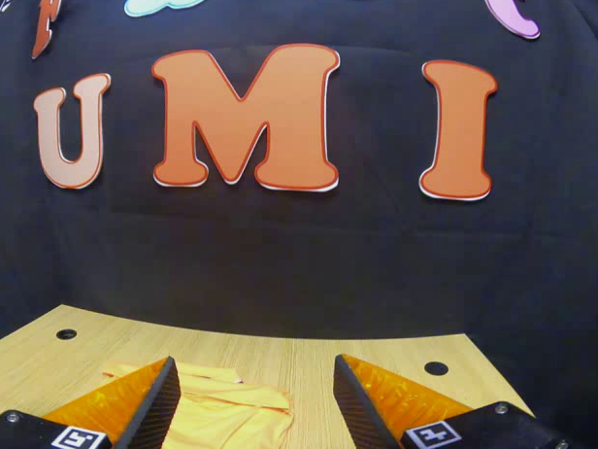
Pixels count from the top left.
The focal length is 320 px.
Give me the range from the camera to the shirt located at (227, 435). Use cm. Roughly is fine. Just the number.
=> 33
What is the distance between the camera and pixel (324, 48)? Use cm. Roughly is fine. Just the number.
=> 48
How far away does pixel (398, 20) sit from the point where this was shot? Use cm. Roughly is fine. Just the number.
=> 46
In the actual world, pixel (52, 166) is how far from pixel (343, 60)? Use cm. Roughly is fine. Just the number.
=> 70
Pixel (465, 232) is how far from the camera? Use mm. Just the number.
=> 568
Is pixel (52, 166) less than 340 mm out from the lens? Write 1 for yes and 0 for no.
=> 0
